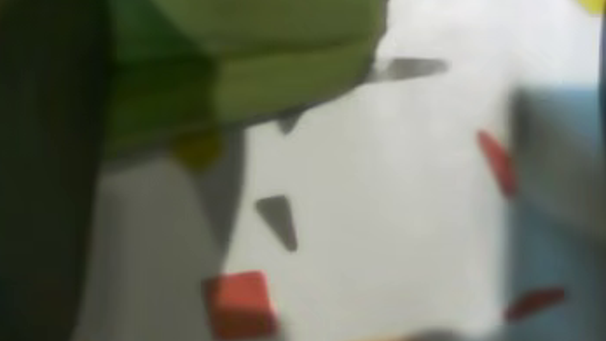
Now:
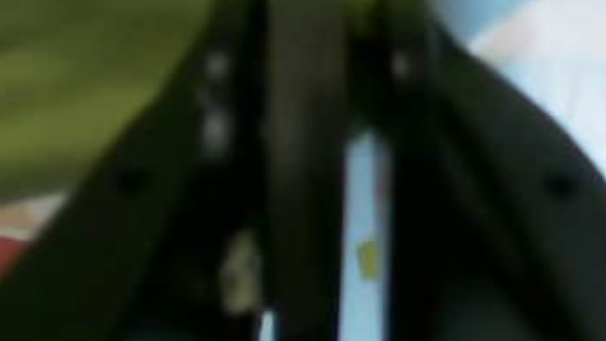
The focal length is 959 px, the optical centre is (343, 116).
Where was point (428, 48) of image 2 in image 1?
on the gripper
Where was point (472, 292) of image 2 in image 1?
on the gripper
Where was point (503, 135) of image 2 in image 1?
on the gripper
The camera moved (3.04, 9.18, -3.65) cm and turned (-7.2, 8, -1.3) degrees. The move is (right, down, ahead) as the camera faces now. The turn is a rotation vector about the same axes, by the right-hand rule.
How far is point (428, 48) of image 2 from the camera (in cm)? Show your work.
Same point in image 1: it moves with the camera, so can't triangulate
Depth by eye ≈ 9.8 cm
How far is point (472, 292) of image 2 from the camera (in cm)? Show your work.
Same point in image 1: it moves with the camera, so can't triangulate
Depth by eye ≈ 8.6 cm
